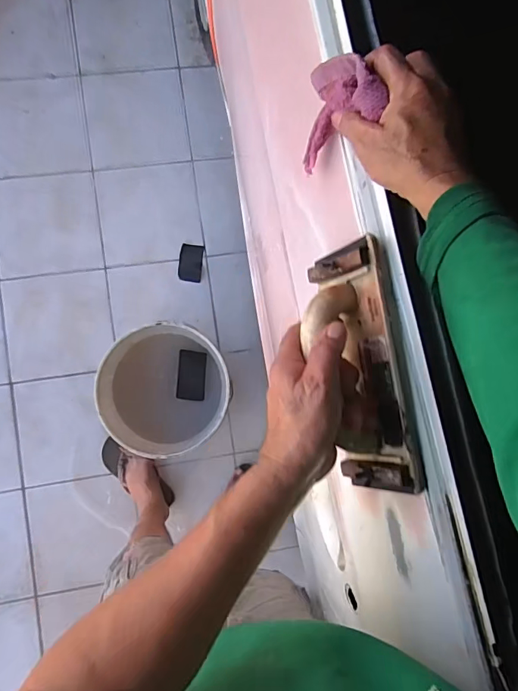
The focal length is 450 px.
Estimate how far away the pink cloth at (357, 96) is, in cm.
41.0
